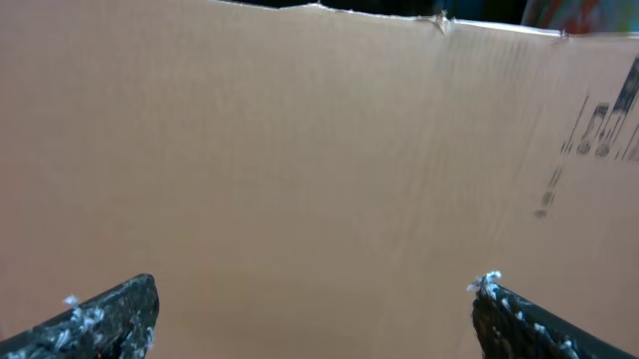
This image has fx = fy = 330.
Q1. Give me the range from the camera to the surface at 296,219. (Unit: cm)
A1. 49.0 centimeters

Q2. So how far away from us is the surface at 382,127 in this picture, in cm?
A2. 43.5 centimeters

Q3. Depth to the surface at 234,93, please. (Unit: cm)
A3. 43.2 centimeters

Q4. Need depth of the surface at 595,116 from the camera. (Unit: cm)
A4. 41.4 centimeters

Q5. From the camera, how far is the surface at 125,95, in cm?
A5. 44.2 centimeters

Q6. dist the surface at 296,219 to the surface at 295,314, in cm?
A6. 17.9 centimeters

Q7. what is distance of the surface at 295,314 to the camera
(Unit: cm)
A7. 55.0 centimeters

